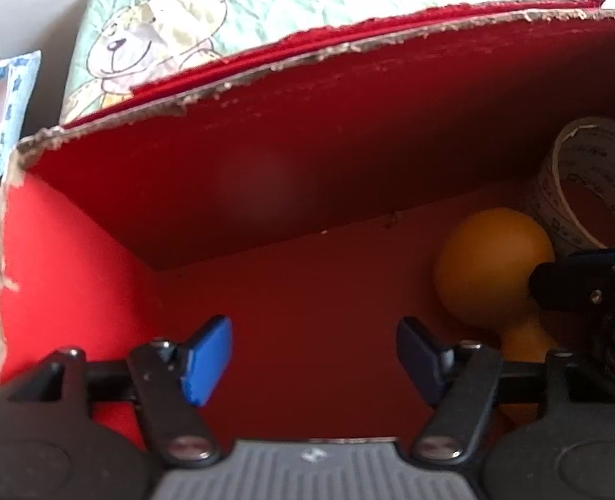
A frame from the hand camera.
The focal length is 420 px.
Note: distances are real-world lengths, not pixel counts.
direct distance the spot at (399, 100)–the spot at (114, 244): 140 millimeters
the spot at (279, 83) depth (from camera): 123 millimeters
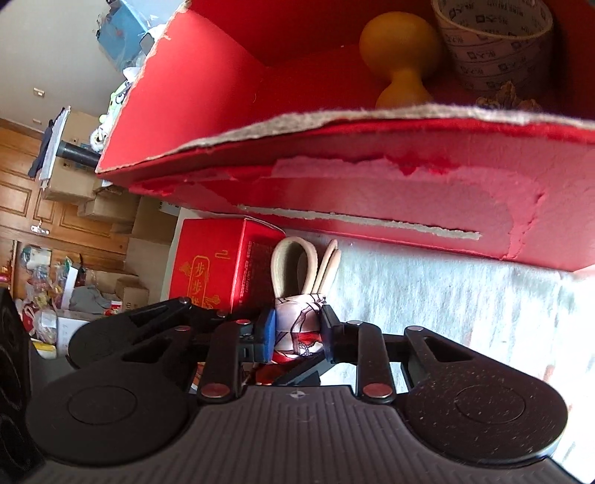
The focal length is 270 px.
direct distance the spot at (222, 87)–the spot at (183, 156): 204 millimeters
the spot at (103, 64) depth (from camera): 717 millimeters
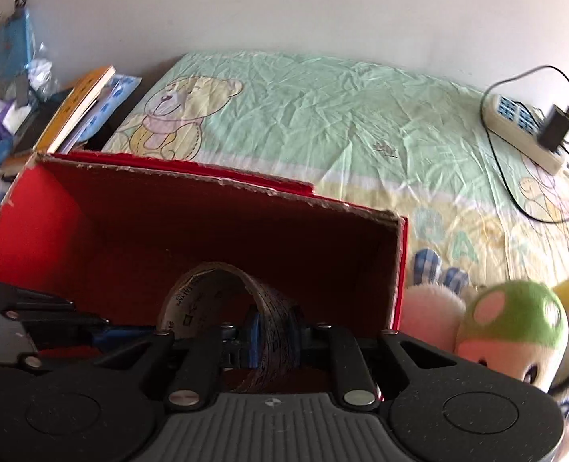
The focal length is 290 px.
direct distance the spot at (394, 323)–the spot at (415, 114): 367 millimeters
the spot at (415, 114) depth (from camera): 383 millimeters
